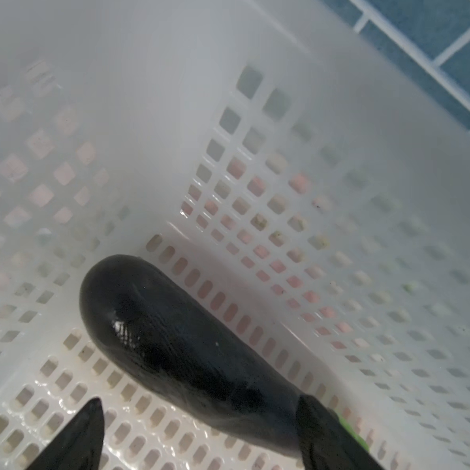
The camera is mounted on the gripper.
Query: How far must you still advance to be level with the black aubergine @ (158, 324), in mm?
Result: Approx. 23 mm.
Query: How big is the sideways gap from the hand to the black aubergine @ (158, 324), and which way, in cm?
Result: Left: 1.5 cm.
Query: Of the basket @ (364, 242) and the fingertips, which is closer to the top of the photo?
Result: The basket @ (364, 242).
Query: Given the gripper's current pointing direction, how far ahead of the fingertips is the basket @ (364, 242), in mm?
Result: Approx. 22 mm.
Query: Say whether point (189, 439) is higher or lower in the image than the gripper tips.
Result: Lower.
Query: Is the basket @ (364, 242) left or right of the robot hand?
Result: Right.
